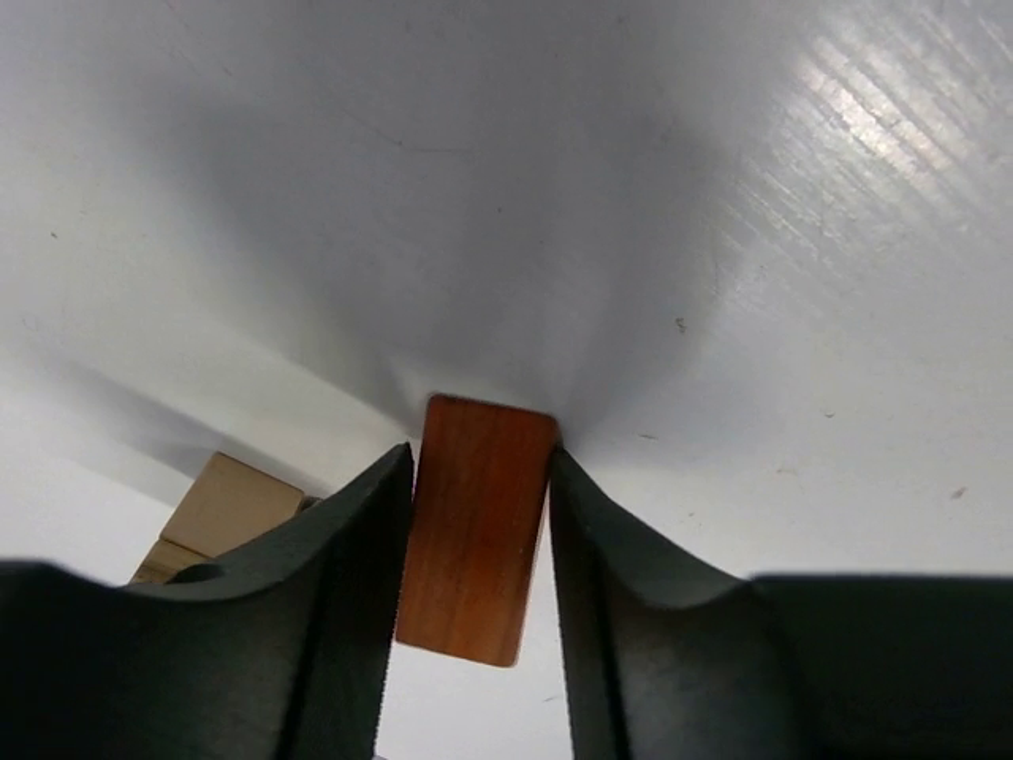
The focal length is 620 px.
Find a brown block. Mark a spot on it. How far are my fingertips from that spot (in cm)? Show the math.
Where the fingertips would meet: at (479, 457), depth ≈ 14.9 cm
Brown block: at (483, 459), depth ≈ 14.1 cm
Forward = object depth - fingertip depth = 14.1 - 14.9 = -0.8 cm
Right of the fingertips ≈ 0.1 cm
Down from the fingertips ≈ -0.1 cm
Straight-line distance = √(forward² + right² + down²) = √((-0.8)² + 0.1² + (-0.1)²) = 0.8 cm
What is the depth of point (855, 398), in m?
0.12
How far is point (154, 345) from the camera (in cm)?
15.6
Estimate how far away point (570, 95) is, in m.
0.09
